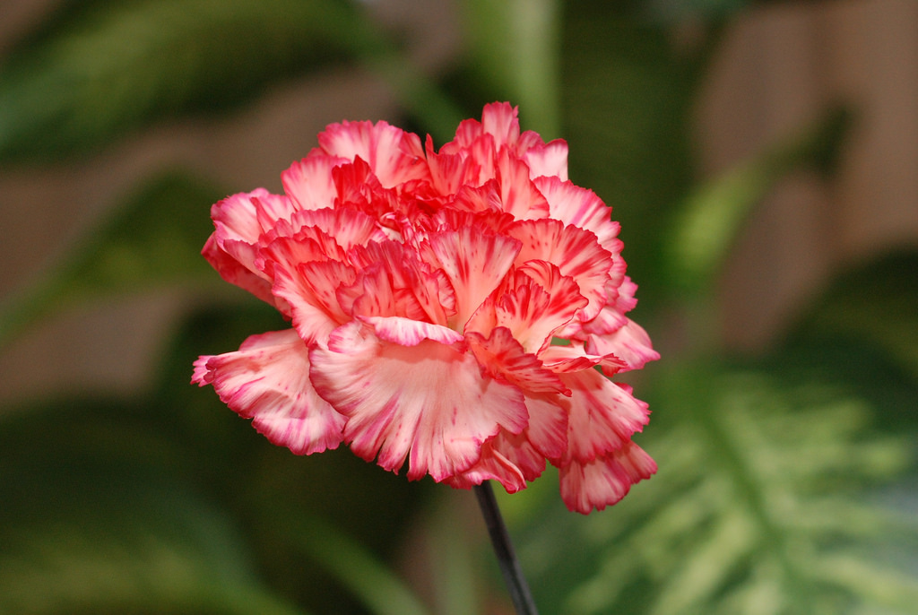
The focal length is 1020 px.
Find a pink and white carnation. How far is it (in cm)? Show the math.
Position in the image: (437, 312)
Edges: (214, 213), (647, 411)
Size in pixels = √((647 - 214)² + (411 - 213)²) = 476 px
True size ≈ 6.8 cm
Depth = focal length × true size / size in pixels = 1020 × 6.8 / 476 = 14.6 cm
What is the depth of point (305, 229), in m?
0.142
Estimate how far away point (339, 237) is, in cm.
14.6
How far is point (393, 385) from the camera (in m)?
0.142
